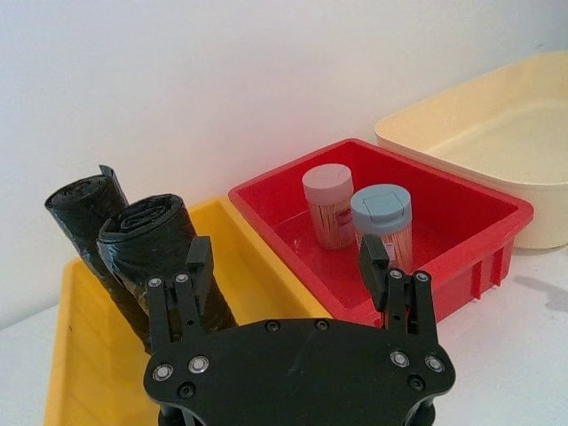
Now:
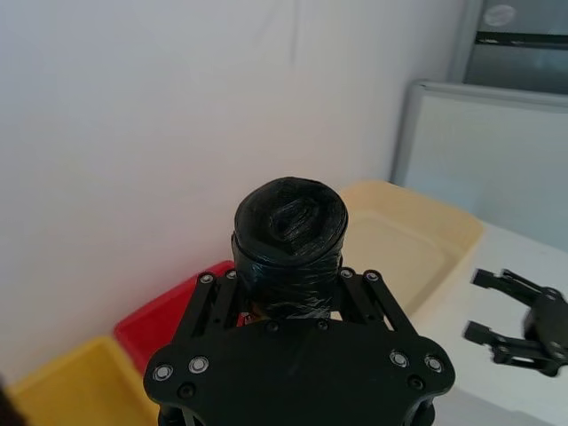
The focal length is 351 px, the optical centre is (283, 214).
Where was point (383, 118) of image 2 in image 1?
out of view
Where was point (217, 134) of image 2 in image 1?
out of view
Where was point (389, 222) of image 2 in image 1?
[546, 107]
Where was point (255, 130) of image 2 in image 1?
out of view
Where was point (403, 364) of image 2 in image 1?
on the gripper
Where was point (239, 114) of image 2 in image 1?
out of view
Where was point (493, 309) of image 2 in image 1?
out of view
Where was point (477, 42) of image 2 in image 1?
out of view
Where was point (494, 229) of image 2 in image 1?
out of view
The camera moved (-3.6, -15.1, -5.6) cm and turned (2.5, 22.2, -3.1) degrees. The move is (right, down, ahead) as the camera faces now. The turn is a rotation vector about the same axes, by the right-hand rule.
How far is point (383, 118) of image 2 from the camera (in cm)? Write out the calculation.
In image 1: out of view, so can't triangulate
Estimated depth: about 81.2 cm
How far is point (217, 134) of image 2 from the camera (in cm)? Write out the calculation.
In image 1: out of view, so can't triangulate
Estimated depth: about 48.1 cm
